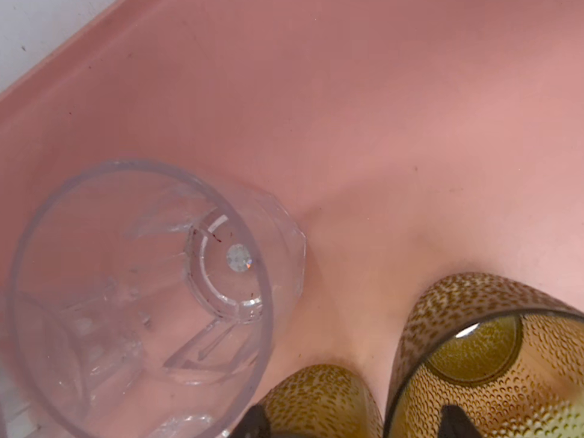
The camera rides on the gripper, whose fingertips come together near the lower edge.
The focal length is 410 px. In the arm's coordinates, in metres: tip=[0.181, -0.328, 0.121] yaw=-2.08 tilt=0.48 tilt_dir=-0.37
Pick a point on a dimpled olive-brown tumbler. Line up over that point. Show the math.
Dimpled olive-brown tumbler: at (328, 417)
Spot straight below the gripper: (367, 312)
Error right in the image ≈ -0.012 m
Error up in the image ≈ -0.019 m
Image right, in the arm's axes = (cos(yaw), sin(yaw)) = (cos(-2.08), sin(-2.08)) = (-0.487, -0.873)
Image up, in the arm's axes = (-sin(yaw), cos(yaw)) = (0.873, -0.487)
Move = error right · image right + error up · image up = -0.012 · (-0.487, -0.873) + (-0.019) · (0.873, -0.487) = (-0.011, 0.020) m
New position = tip + move = (0.181, -0.328) + (-0.011, 0.020) = (0.170, -0.308) m
Distance to move = √((-0.011)² + 0.020²) = 0.023 m
Lined up already (within 0.02 m)? 0.023 ≥ 0.02, so no
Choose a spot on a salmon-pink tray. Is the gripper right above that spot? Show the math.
Salmon-pink tray: at (440, 41)
Spot straight below the gripper: (367, 312)
Error right in the image ≈ 0.036 m
Error up in the image ≈ 0.123 m
Image right, in the arm's axes = (cos(yaw), sin(yaw)) = (cos(-2.08), sin(-2.08)) = (-0.487, -0.873)
Image up, in the arm's axes = (-sin(yaw), cos(yaw)) = (0.873, -0.487)
Move = error right · image right + error up · image up = 0.036 · (-0.487, -0.873) + 0.123 · (0.873, -0.487) = (0.090, -0.091) m
New position = tip + move = (0.181, -0.328) + (0.090, -0.091) = (0.271, -0.419) m
Distance to move = √(0.090² + (-0.091)²) = 0.128 m
Lined up (within 0.02 m)? 0.128 ≥ 0.02, so no
